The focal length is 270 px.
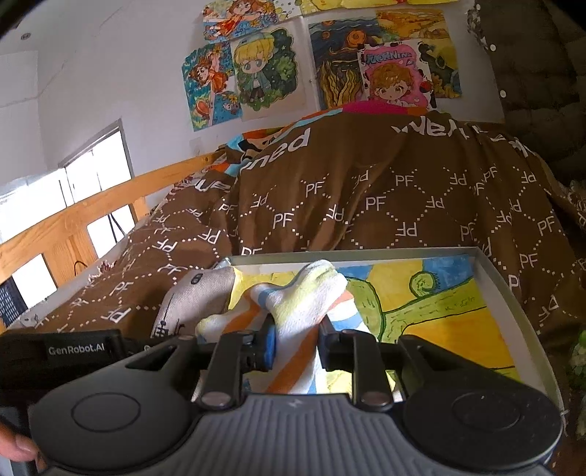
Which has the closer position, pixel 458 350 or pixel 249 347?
pixel 249 347

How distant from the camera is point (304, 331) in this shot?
11.7 centimetres

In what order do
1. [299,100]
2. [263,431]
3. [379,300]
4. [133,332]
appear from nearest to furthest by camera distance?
[263,431] → [133,332] → [379,300] → [299,100]

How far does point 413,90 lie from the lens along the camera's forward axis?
752 millimetres

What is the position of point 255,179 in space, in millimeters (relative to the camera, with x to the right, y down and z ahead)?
(-81, -150, 526)

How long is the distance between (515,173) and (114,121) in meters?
1.71

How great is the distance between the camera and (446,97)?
72.8 cm

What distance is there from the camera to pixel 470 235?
344mm

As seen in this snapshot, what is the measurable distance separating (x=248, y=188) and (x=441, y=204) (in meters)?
0.35

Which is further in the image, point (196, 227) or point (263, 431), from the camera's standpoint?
point (196, 227)

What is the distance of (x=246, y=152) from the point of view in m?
0.80

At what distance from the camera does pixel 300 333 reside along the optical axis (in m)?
0.12

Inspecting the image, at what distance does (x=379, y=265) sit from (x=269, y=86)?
873mm

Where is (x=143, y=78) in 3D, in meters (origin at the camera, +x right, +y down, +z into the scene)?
(-0.753, -0.873, 0.975)

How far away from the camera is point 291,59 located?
81.5 centimetres

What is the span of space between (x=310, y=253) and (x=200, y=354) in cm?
28.7

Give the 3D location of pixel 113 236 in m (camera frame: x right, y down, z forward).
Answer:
(-1.263, -0.127, 1.570)

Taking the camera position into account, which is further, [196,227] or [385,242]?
[196,227]

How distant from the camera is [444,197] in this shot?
1.266 feet

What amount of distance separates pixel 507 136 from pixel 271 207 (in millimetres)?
555

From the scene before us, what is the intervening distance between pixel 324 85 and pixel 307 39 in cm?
20.5

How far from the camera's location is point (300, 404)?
0.06 metres

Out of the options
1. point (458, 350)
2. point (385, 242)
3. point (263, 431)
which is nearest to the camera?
point (263, 431)
